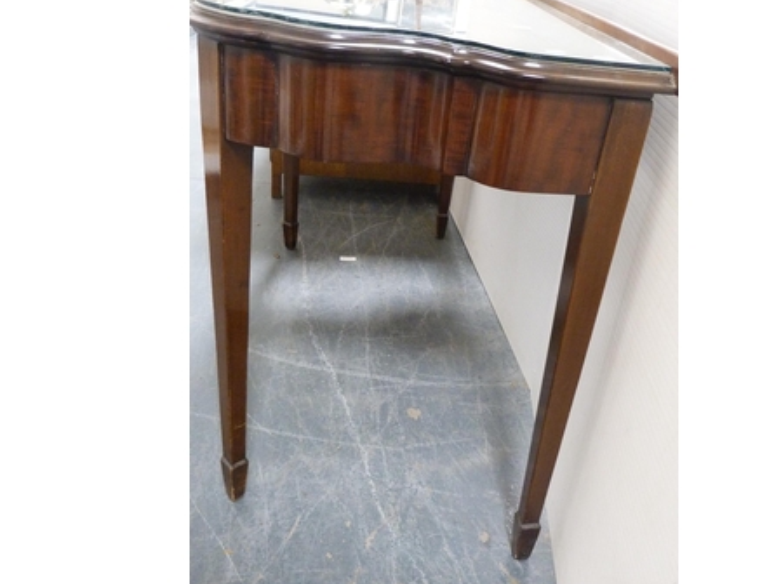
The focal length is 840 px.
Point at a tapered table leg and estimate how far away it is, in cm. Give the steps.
Location: (226, 265)
Edge pixels: (213, 42), (237, 497)
Size in pixels = √((237 - 213)² + (497 - 42)²) = 456 px
Real size ≈ 78.6 cm
Distance from the camera = focal length × real size / size in pixels = 840 × 78.6 / 456 = 144.8 cm
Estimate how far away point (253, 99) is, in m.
1.282
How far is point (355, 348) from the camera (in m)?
2.118
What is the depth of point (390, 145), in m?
1.292
